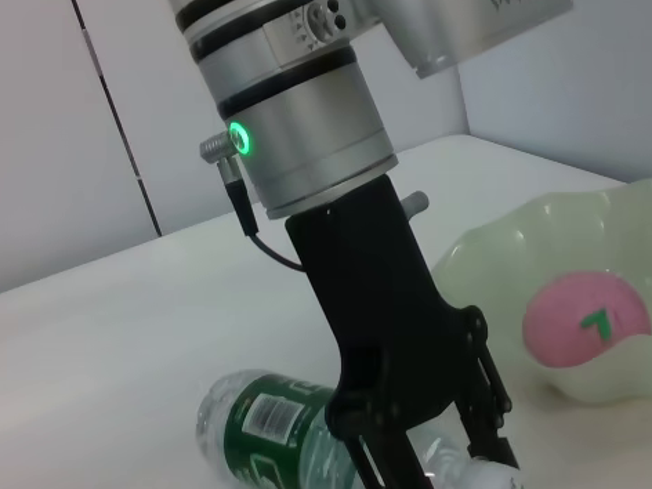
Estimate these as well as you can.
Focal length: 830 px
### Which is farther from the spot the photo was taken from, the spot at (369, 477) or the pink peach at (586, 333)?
pink peach at (586, 333)

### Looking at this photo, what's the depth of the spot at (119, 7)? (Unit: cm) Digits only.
82.6

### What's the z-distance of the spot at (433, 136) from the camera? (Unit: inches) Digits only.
38.2

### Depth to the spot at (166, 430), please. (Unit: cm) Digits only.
53.1

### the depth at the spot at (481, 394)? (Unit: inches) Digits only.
13.7

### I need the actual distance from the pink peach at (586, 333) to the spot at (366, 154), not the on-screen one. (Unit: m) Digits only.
0.189

